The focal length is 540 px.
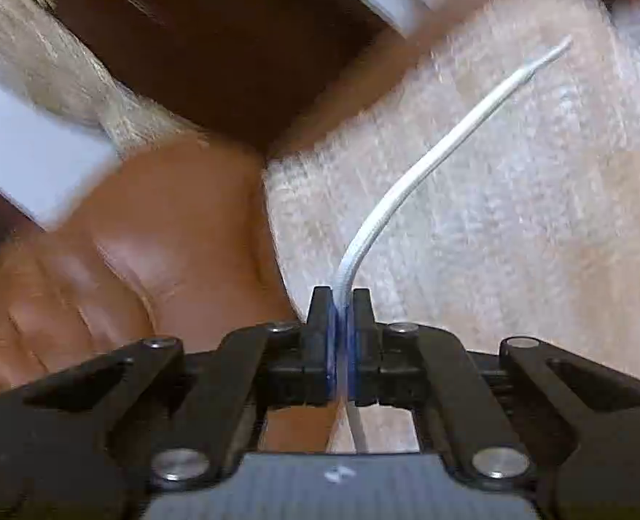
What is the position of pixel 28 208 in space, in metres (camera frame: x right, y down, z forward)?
(-0.967, -0.149, 1.615)

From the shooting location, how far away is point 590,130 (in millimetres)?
558

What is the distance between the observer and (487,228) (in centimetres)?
63.9

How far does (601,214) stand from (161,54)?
6.153 feet

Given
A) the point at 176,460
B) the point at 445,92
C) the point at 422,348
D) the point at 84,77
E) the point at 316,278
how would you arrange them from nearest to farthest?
the point at 176,460 < the point at 422,348 < the point at 445,92 < the point at 316,278 < the point at 84,77

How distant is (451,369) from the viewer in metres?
0.086

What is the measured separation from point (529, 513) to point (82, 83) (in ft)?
6.417

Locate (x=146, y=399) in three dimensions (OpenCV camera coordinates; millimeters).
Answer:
(-26, 21, 77)

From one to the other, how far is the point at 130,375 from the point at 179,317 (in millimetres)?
729

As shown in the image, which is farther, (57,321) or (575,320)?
(57,321)

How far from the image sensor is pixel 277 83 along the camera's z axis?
1.991 meters

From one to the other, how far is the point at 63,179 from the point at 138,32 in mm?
679

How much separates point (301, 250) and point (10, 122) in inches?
57.62

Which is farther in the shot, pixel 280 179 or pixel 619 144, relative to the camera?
pixel 280 179

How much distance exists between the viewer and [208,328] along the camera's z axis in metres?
0.779

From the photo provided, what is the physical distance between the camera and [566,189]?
1.883ft

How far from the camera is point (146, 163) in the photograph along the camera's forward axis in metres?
0.935

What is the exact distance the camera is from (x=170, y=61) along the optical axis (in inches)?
78.20

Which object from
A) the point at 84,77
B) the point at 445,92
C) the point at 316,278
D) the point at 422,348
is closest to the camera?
the point at 422,348

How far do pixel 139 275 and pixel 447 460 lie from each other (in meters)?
0.797

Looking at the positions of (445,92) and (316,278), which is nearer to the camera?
(445,92)

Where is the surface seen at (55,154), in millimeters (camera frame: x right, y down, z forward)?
(-935, -350, 1730)

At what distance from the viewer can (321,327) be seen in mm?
113
